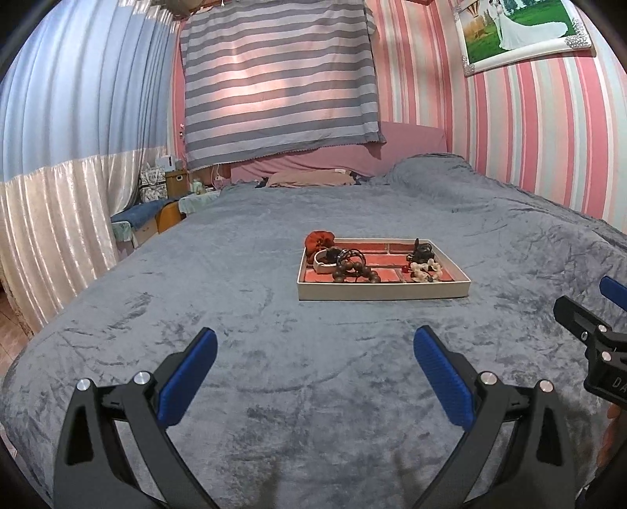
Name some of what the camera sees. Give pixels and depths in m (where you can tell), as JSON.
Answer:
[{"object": "grey velvet bed cover", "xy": [274, 352], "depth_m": 0.305}, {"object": "pink headboard", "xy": [345, 161], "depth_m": 1.925}, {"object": "shallow cream tray", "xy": [382, 293], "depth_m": 0.403}, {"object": "pale shell bracelet", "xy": [425, 271]}, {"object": "brown bead bracelet", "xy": [355, 272]}, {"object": "white bangle", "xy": [323, 261]}]

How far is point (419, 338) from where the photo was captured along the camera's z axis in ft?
0.353

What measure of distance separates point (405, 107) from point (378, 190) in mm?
1109

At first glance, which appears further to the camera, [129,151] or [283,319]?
[129,151]

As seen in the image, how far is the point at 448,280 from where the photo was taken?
462 mm

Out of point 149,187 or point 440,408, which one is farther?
point 149,187

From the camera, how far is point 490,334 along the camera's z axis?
29.7 cm

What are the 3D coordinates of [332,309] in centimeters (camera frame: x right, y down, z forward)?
(2.9, 8.7, 39.3)

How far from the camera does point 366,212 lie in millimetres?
975

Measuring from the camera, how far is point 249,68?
5.139ft

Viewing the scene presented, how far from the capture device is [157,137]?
6.025 feet

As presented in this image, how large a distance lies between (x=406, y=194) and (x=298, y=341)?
1.315 metres

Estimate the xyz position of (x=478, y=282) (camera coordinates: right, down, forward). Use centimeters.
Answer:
(35.8, 5.7, 43.8)

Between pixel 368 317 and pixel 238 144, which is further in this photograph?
pixel 238 144

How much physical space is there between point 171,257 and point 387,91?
221.6 cm

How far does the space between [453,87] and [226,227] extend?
7.330 feet

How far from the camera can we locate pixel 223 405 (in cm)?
22.2

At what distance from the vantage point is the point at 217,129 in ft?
5.838
